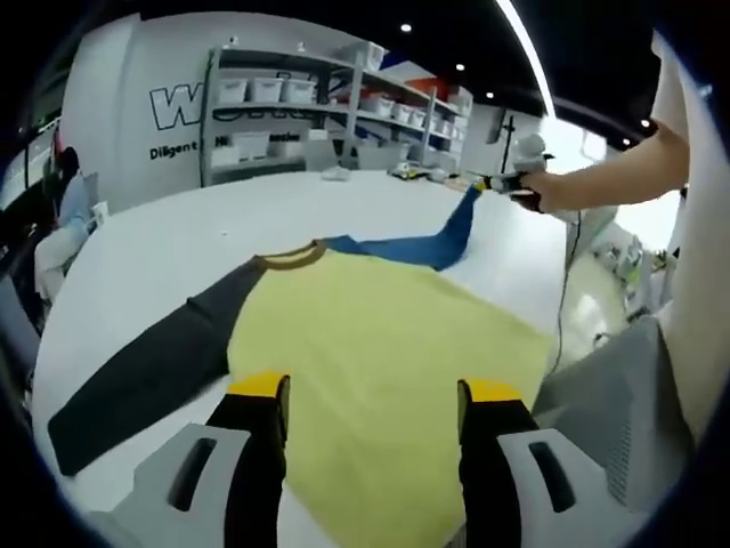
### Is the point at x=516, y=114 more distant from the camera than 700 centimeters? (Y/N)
N

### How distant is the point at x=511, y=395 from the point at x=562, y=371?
24.8 centimeters

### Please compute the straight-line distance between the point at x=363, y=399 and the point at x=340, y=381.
2.8 centimeters

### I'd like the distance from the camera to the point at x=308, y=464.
14.3 centimeters

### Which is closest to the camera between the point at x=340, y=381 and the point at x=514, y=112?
the point at x=340, y=381

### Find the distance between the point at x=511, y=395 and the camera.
8.1 centimeters

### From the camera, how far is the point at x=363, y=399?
20.5 centimeters

